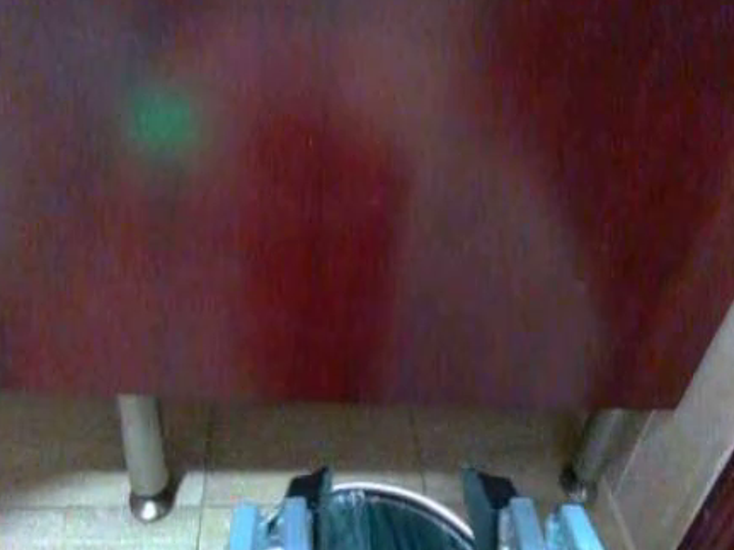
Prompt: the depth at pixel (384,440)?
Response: Pixel (384,440) sits about 80.0 cm away.

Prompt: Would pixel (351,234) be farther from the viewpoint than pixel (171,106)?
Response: yes

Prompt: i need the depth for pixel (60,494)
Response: Approximately 68.4 cm.

